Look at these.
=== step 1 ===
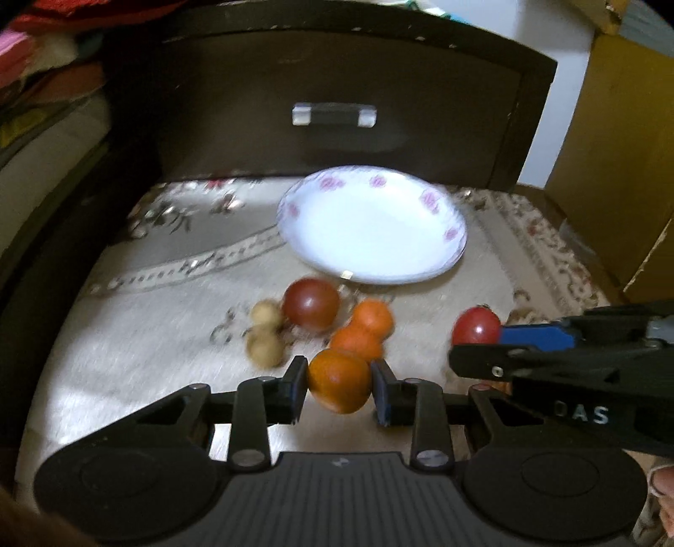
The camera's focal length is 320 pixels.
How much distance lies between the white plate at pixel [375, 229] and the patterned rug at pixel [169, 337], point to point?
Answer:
21.7 cm
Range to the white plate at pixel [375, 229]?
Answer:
31.2 cm
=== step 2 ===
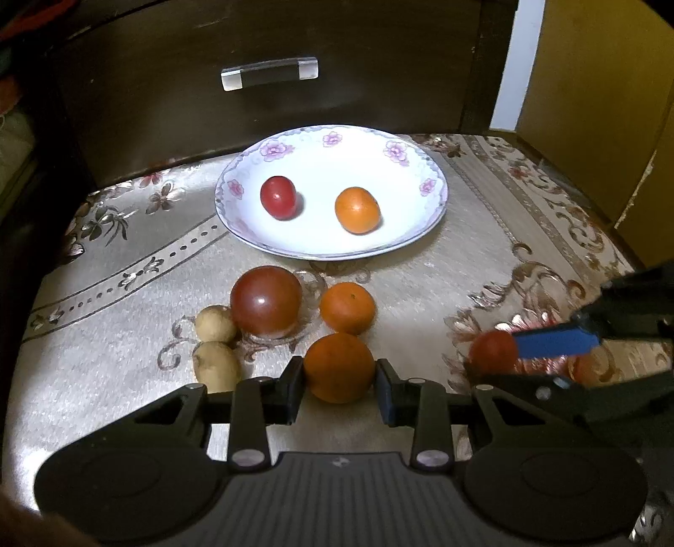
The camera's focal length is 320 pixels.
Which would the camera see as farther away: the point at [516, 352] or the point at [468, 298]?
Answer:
the point at [468, 298]
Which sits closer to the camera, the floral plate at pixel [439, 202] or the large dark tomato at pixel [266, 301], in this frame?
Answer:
the large dark tomato
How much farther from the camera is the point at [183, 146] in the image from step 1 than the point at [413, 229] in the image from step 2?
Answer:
11.9 cm
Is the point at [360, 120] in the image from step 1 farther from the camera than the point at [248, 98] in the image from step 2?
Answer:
yes
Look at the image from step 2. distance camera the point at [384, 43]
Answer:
23.4 cm
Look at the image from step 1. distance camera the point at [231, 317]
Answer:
23.6 cm
